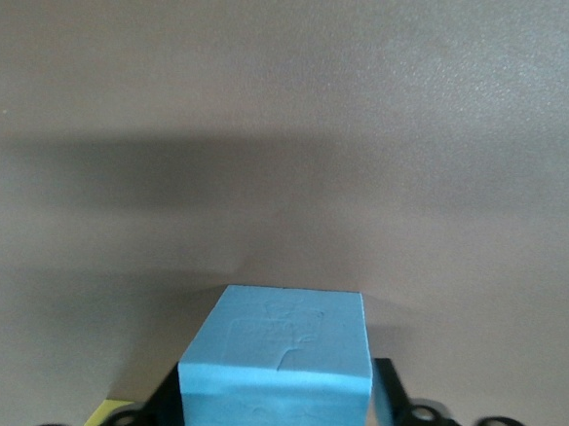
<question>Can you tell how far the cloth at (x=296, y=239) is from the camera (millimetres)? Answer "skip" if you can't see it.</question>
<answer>skip</answer>
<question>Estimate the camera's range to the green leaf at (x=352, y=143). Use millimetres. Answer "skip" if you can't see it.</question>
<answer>skip</answer>
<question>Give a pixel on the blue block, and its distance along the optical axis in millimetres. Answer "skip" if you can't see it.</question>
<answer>(x=279, y=384), 116 millimetres</answer>
